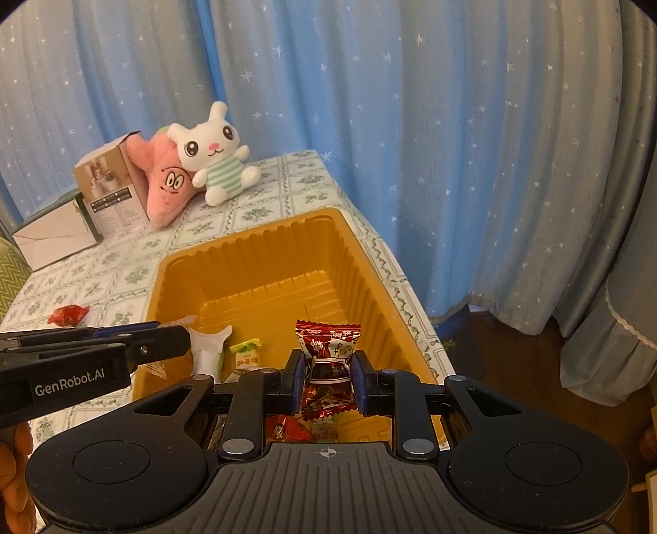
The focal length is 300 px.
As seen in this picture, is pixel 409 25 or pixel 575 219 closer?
pixel 409 25

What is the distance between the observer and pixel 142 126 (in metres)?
0.69

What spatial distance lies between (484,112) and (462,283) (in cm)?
64.0

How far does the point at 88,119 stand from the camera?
2.112ft

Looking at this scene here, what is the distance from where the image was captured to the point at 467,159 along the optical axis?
72.9 centimetres

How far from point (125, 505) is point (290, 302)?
1.001 ft

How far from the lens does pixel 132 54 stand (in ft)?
1.75

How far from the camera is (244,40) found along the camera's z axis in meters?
0.51

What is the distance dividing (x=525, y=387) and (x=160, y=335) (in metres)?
1.20

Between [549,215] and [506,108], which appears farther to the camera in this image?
[549,215]

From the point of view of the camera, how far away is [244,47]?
520mm

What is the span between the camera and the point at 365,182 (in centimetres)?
81.9

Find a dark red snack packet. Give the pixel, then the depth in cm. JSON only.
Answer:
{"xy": [327, 349], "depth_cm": 14.0}

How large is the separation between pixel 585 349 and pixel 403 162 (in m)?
0.92

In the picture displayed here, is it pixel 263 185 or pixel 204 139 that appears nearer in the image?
pixel 204 139

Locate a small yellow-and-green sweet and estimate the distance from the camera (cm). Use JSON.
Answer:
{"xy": [246, 353], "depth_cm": 27.9}

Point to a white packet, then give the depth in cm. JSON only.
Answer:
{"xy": [211, 349], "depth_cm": 27.6}

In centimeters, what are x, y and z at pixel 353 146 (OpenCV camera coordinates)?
(6.8, -36.2, 75.0)

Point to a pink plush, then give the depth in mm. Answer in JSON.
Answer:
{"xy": [168, 185], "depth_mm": 525}

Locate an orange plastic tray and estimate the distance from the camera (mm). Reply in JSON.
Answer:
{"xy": [369, 287], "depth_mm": 247}

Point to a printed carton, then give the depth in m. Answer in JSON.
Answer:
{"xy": [111, 185], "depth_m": 0.492}

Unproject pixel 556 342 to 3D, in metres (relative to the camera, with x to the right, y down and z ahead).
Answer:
(0.968, 0.246, 1.020)

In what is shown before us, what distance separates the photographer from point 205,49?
51.8 cm
